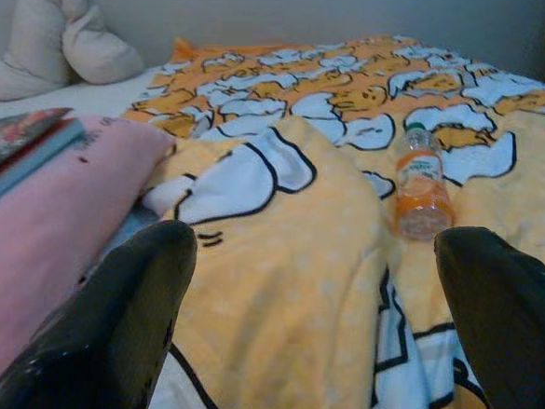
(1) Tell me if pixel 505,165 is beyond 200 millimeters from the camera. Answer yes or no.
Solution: Yes.
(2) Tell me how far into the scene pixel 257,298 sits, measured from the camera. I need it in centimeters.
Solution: I'd say 29.3 centimeters.
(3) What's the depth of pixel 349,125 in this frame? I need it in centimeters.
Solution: 62.4 centimeters from the camera.
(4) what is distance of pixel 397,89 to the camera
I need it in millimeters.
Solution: Looks like 764 millimeters.
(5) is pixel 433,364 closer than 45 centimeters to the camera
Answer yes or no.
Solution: Yes.
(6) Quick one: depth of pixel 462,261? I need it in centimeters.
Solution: It's about 8.8 centimeters away.
